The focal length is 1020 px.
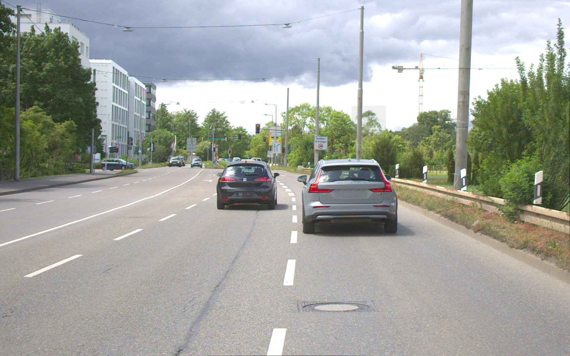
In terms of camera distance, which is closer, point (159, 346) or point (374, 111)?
point (159, 346)

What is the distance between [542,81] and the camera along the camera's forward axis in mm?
16694

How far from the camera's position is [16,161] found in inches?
2489

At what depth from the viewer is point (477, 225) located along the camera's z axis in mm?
19268

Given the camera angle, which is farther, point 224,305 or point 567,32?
point 567,32

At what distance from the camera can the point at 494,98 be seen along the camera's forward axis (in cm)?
2077

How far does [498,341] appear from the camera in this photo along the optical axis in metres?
8.39

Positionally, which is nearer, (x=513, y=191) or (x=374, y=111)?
(x=513, y=191)

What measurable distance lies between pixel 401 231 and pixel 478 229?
1444 millimetres

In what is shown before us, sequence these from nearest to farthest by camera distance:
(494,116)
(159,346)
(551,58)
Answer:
(159,346) < (551,58) < (494,116)

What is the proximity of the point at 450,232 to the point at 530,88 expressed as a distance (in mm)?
3379

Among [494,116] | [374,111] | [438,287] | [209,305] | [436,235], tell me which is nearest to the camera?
[209,305]

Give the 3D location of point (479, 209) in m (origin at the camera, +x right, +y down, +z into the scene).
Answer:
(4.19, 0.74, 21.67)

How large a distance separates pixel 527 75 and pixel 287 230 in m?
6.23

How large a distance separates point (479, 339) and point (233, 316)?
2.47 meters

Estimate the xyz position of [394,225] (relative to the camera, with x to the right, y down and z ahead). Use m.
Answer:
(2.14, 0.97, 19.44)

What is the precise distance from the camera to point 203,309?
10.2 meters

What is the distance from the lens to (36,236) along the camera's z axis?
19.1m

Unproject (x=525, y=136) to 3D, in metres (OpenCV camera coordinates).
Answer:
(4.82, -0.74, 20.18)

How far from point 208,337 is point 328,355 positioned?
1290 millimetres

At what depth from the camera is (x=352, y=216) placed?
18625mm

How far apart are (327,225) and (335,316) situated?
971 centimetres

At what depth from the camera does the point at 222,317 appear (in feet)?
31.7
